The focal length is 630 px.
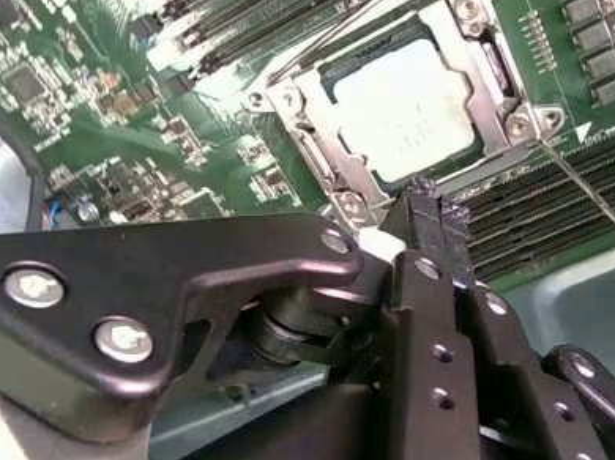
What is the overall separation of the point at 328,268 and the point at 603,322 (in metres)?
0.159

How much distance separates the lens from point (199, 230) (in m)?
0.098

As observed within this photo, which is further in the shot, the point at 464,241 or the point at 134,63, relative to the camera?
the point at 134,63

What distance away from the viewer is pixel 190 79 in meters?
0.235

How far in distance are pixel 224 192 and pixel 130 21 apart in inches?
2.76

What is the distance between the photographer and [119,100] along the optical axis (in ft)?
0.794

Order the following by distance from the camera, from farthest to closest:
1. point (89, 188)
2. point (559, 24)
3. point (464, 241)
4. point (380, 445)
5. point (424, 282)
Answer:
point (89, 188) → point (559, 24) → point (464, 241) → point (424, 282) → point (380, 445)

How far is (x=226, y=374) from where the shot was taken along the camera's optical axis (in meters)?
0.102

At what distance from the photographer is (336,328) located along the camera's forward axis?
11.0cm

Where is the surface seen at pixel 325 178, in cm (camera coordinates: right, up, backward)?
(0.7, 1.9, -24.1)

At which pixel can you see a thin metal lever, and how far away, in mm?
(588, 191), 234 mm

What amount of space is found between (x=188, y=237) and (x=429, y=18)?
145 mm

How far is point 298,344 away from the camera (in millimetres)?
108

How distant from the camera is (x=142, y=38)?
0.215m

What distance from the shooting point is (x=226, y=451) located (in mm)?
69

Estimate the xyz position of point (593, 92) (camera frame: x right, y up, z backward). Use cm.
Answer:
(10.1, 4.9, -21.5)

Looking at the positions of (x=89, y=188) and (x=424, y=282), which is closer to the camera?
(x=424, y=282)
